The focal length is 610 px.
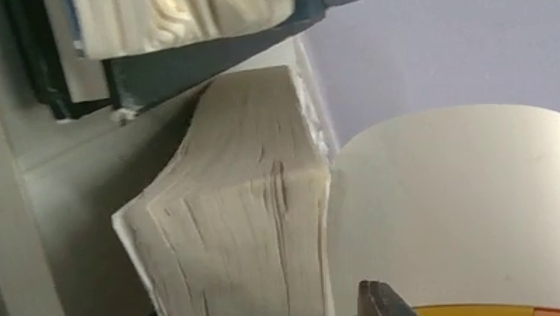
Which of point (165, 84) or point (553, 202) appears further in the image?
point (553, 202)

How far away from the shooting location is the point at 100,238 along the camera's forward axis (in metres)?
0.147

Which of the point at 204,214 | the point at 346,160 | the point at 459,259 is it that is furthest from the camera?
the point at 346,160

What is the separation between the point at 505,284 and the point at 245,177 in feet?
0.952

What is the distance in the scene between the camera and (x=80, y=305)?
0.456ft

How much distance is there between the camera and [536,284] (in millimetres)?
350

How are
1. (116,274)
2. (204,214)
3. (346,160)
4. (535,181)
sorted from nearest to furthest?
(204,214) → (116,274) → (535,181) → (346,160)

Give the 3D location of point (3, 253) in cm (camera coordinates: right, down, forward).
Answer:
(-5.9, 2.1, 13.2)

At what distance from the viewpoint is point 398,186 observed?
1.411 feet

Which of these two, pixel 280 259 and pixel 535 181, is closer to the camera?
pixel 280 259

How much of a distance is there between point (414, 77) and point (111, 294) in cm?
47.4

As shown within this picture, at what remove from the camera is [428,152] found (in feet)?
1.419

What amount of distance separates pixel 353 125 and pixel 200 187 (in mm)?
538

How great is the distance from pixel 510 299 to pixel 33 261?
11.50 inches

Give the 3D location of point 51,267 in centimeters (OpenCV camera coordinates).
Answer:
(-4.9, 2.4, 13.1)

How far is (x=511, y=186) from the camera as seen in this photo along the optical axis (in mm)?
395

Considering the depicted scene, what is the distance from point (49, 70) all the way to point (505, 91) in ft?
1.742

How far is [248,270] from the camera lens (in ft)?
0.346

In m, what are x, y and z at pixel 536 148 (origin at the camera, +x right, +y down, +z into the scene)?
(0.177, -0.007, 0.414)

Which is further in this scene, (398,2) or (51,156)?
(398,2)

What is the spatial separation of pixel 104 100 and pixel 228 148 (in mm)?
27

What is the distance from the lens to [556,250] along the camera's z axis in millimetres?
366

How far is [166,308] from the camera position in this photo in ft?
0.345
